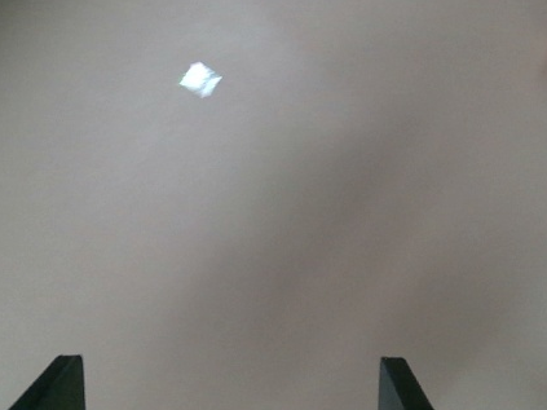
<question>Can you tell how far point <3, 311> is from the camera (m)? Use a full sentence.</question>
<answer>Point <3, 311> appears at a camera distance of 0.543 m.</answer>
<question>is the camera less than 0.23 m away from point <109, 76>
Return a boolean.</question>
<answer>False</answer>
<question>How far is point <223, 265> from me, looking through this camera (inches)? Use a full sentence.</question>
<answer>The distance between the lens and point <223, 265> is 21.9 in.</answer>
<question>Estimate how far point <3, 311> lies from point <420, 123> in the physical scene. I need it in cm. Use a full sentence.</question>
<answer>The Euclidean distance from point <420, 123> to point <3, 311> measures 50.0 cm.</answer>
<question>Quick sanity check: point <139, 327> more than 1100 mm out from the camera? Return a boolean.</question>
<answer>False</answer>
